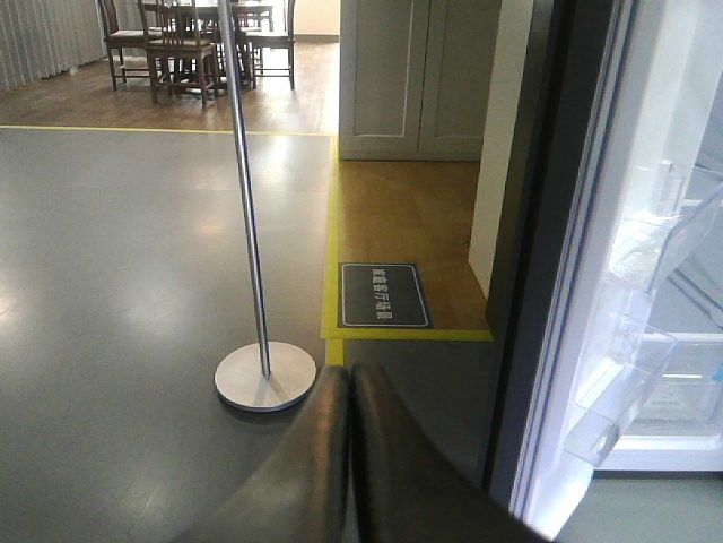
[request] Tell me: the surface at x=189, y=195 or the surface at x=567, y=434, which is nearer the camera?
A. the surface at x=567, y=434
B. the surface at x=189, y=195
[reply] A
[request] Check whether the distance from the camera to the surface at x=64, y=186 is below 2 meters.
A. No
B. Yes
[reply] A
[request] Where along the depth axis is the surface at x=67, y=483, counting from the camera?
A. 2.01 meters
B. 1.23 meters
[reply] B
[request] Which object, the surface at x=346, y=255 or the surface at x=539, y=359, has more distance to the camera?
A. the surface at x=539, y=359
B. the surface at x=346, y=255
[reply] B
[request] What's the depth of the surface at x=423, y=68 in this frame?
A. 7.08 meters
B. 3.29 meters
[reply] B
[request] How far is the surface at x=539, y=359 located from the surface at x=64, y=186?
A. 2.86 meters
B. 5.90 meters
C. 1.38 meters
[reply] A
